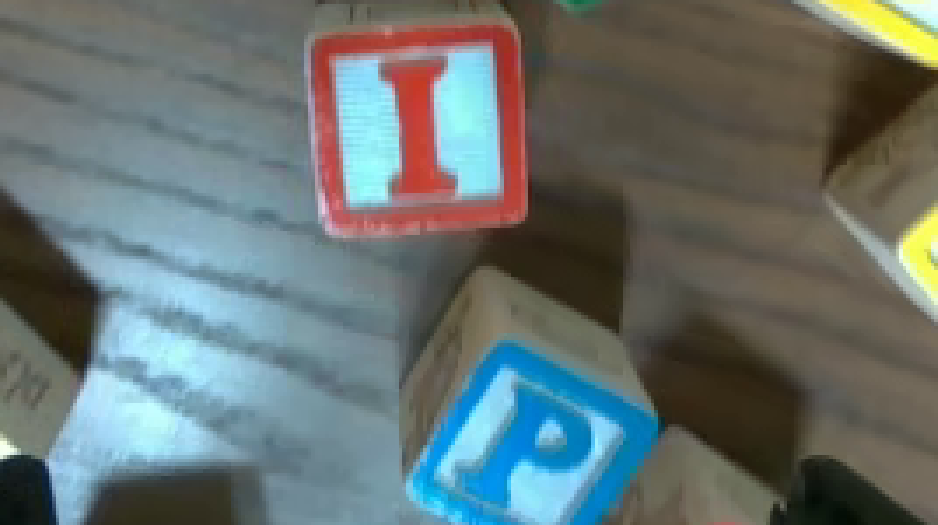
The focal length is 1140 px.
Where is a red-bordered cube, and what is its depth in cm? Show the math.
Location: (418, 54)
Endpoints: (314, 121), (523, 107)
Size in the image = sqrt((523 - 314)^2 + (121 - 107)^2) = 209 px
Physical size: about 2.9 cm
Distance = focal length * physical size / size in the image = 1140 * 2.9 / 209 = 15.8 cm
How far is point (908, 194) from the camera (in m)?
0.172
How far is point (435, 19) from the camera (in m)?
0.158
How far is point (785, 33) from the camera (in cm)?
18.9
